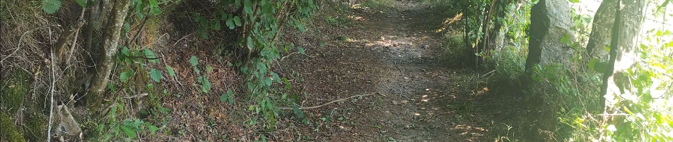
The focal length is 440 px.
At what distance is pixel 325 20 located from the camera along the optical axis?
9.20 m

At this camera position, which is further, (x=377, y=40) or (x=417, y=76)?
(x=377, y=40)

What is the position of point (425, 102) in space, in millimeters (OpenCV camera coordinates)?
(1104, 390, 5445)

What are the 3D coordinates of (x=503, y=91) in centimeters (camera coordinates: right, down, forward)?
(198, 25, 521)

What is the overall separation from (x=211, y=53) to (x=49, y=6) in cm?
214

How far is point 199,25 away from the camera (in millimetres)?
4461

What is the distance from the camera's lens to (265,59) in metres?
5.14

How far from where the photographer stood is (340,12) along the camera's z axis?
33.8 feet

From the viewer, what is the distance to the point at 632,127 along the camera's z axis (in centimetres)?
315

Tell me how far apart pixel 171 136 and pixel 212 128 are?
1.64ft

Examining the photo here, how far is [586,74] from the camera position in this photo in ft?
12.9

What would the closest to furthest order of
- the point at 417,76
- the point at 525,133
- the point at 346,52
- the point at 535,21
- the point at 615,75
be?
the point at 615,75
the point at 525,133
the point at 535,21
the point at 417,76
the point at 346,52

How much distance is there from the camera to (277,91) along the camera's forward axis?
208 inches

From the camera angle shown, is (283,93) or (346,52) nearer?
(283,93)

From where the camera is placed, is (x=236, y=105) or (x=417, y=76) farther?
(x=417, y=76)

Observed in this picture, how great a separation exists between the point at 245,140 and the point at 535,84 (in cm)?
306

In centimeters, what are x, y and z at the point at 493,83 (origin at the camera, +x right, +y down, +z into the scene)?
(196, 16, 547)

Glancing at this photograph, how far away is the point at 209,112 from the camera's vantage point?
4309mm

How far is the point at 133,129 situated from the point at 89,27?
78 cm

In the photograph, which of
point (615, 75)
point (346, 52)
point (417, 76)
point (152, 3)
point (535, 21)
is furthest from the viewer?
point (346, 52)

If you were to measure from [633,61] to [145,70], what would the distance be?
3.95 meters

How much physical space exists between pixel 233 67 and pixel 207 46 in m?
0.40

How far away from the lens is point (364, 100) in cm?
552
